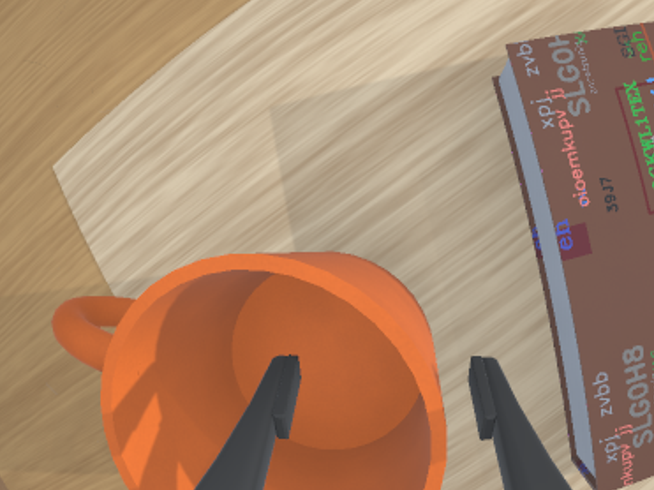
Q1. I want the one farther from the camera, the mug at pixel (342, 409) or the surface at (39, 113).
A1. surface at (39, 113)

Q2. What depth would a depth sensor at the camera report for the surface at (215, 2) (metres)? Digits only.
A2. 0.176

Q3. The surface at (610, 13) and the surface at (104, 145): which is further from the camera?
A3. surface at (104, 145)

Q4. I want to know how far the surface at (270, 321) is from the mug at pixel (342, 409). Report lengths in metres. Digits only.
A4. 0.039

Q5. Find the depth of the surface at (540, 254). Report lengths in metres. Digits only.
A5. 0.152

